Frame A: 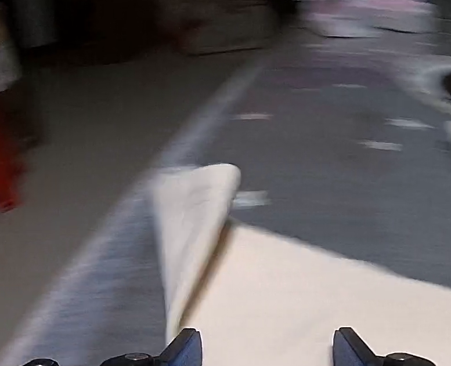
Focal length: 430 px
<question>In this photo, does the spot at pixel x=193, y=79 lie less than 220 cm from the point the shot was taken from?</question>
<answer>No</answer>
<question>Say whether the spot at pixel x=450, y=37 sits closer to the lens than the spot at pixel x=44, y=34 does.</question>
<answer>Yes</answer>
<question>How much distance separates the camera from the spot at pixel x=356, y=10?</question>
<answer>Around 68.1 cm</answer>
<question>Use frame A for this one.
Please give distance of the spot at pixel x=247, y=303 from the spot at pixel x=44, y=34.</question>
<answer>Around 485.8 cm</answer>
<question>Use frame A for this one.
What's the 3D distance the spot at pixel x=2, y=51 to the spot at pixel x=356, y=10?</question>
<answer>Around 177.5 cm</answer>
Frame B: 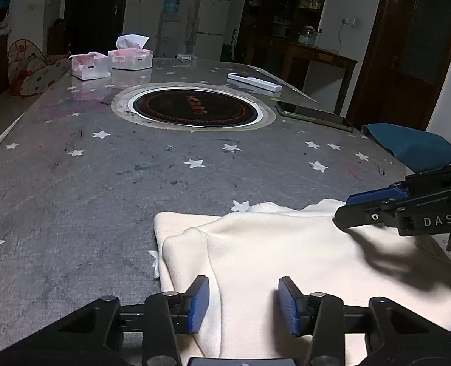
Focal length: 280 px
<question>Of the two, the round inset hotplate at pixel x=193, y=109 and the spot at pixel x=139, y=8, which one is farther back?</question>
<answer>The spot at pixel x=139, y=8</answer>
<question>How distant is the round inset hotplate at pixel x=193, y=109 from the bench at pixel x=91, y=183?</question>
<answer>Around 29.3 cm</answer>
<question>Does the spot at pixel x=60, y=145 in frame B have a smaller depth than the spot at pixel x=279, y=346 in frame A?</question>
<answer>No</answer>
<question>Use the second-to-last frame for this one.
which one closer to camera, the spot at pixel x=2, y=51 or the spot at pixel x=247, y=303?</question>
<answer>The spot at pixel x=247, y=303</answer>
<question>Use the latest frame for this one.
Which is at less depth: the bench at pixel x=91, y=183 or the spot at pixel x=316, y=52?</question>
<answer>The bench at pixel x=91, y=183</answer>
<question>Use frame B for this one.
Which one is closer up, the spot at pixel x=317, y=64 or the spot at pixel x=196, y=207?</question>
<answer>The spot at pixel x=196, y=207</answer>
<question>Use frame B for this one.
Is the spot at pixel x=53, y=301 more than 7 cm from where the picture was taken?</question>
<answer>Yes</answer>
